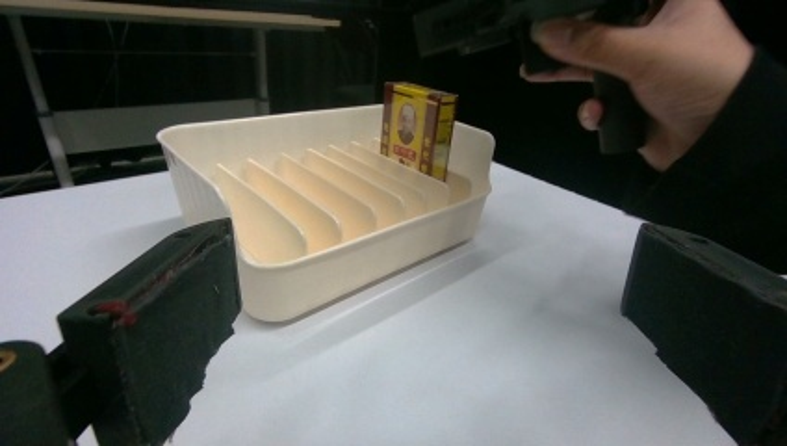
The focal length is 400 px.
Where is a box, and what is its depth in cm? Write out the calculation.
Position in the image: (418, 112)
Opposite edges: (410, 165), (422, 86)
Span in the image = √((422 − 410)² + (165 − 86)²) = 80 px
True span ≈ 6.3 cm
Depth = focal length × true span / span in the image = 400 × 6.3 / 80 = 31.5 cm
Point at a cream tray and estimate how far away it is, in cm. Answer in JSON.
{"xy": [258, 173], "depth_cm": 30.6}
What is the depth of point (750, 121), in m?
0.195
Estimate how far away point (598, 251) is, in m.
0.370
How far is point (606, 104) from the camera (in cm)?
24.3
